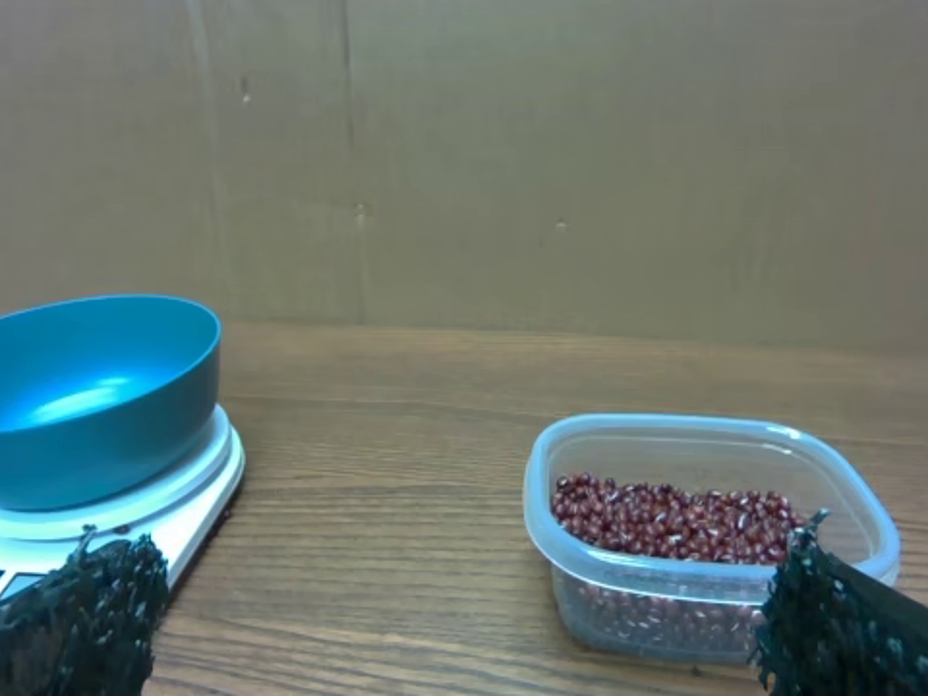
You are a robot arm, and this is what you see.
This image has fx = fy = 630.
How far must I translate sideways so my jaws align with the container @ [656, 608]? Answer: Right by 7.6 cm.
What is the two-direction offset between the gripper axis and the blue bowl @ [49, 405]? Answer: Left by 27.6 cm, down by 13.2 cm.
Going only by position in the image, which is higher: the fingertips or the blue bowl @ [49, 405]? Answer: The blue bowl @ [49, 405].
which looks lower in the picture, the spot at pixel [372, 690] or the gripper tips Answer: The spot at pixel [372, 690].
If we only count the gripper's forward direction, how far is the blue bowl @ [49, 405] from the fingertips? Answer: 27.7 cm.
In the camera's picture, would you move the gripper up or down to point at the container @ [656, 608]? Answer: Down.
